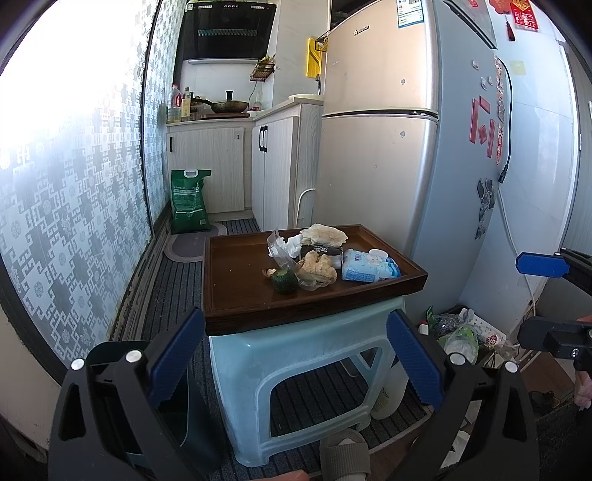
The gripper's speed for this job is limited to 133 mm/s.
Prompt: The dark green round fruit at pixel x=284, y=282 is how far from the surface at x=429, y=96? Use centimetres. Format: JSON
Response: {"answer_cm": 35.9}

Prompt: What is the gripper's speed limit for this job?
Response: The gripper's speed limit is 133 mm/s.

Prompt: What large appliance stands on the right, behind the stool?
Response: A refrigerator

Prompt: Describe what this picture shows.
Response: A gripper's view of a narrow kitchen, with a brown tray of assorted items on a pale blue plastic stool in front of a fridge and cabinets.

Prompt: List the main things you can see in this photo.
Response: Fridge, stool, tray, wipes pack, green sack, dark bin, pan, cabinets

